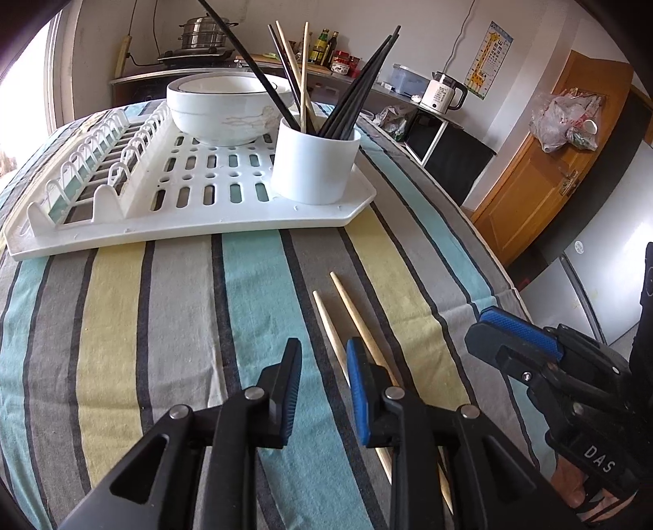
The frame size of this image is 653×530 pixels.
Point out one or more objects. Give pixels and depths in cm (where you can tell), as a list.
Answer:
- white cup (314, 163): 17.2 cm
- wooden door (543, 171)
- white drying rack (204, 212): 16.8 cm
- white bowl (220, 110): 18.0 cm

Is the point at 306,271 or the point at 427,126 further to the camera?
the point at 427,126

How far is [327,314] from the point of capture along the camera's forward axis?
15.3 cm

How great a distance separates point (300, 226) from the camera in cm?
18.1

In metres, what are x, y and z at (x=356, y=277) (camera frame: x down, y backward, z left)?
(-0.002, -0.184, -0.025)

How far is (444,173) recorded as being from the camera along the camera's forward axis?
1584 millimetres

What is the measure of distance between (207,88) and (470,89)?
1.915 meters

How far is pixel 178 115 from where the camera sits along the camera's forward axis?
0.184 metres

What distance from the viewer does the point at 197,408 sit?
0.338 feet

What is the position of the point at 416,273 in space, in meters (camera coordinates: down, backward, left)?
(-0.006, -0.207, -0.082)

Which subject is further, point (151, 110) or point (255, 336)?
point (151, 110)

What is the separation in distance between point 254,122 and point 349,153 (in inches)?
4.42

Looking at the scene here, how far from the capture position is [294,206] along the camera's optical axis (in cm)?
19.5

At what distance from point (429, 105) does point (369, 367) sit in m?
1.393

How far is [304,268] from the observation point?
0.174m

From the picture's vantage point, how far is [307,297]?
16.1 cm

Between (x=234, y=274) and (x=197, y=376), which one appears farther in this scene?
(x=234, y=274)

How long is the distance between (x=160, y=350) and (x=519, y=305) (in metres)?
0.348
